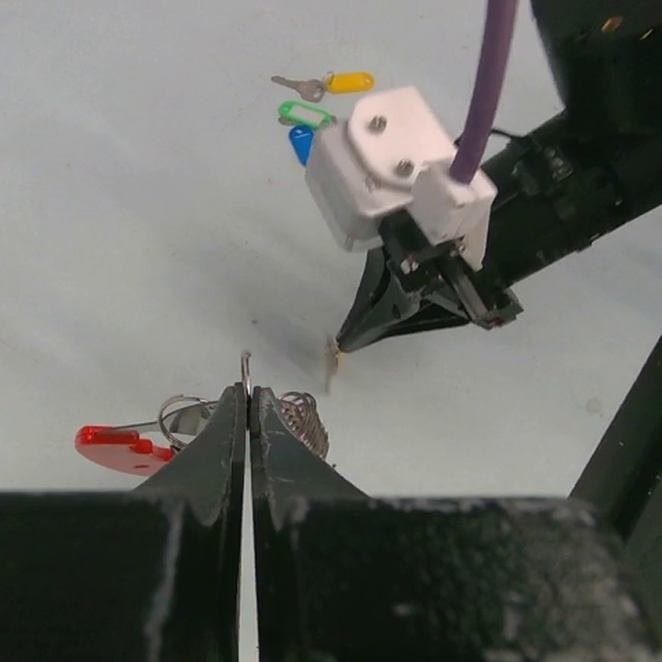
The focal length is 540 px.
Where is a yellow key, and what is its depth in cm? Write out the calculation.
Pixel: (357, 82)
Opposite edges: (326, 84), (374, 81)
Size in the image = √((374 - 326)² + (84 - 81)²) = 48 px
Actual size ≈ 4.7 cm
Depth = focal length × actual size / size in the image = 540 × 4.7 / 48 = 52.9 cm
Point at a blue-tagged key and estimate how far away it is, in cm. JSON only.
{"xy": [299, 134], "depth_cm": 48.3}
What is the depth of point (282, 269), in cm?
43.2
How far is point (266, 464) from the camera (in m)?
0.091
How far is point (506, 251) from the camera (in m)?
0.235
